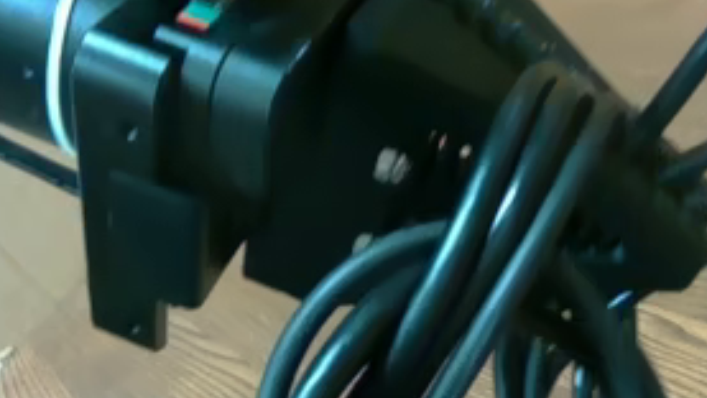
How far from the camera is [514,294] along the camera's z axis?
0.109 metres

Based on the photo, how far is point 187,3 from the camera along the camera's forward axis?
127 mm

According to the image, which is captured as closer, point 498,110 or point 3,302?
point 498,110

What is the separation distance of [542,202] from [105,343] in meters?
0.797

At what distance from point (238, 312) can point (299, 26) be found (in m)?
0.650

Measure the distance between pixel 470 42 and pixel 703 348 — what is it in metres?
0.381

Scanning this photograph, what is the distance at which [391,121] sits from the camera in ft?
0.441

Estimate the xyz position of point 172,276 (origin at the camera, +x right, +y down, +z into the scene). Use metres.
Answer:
(-0.030, 0.013, 0.138)

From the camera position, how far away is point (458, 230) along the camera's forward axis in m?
0.110

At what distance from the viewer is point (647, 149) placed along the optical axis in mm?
150

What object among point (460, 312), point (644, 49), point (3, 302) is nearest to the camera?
point (460, 312)

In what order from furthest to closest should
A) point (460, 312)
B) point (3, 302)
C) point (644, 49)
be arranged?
point (3, 302), point (644, 49), point (460, 312)

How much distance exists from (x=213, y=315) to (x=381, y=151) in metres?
0.664

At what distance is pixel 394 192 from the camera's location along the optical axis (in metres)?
0.143

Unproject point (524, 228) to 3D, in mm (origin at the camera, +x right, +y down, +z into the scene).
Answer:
(23, 4, 112)

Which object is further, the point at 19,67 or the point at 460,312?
the point at 19,67

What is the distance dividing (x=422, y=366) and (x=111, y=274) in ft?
0.197

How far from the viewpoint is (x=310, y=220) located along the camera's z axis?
151 millimetres

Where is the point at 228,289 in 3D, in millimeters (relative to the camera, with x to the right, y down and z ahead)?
(-118, 87, 793)

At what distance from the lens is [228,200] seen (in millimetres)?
130

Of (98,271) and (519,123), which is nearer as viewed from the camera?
(519,123)

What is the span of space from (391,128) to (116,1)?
0.049 meters

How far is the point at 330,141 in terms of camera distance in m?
0.139
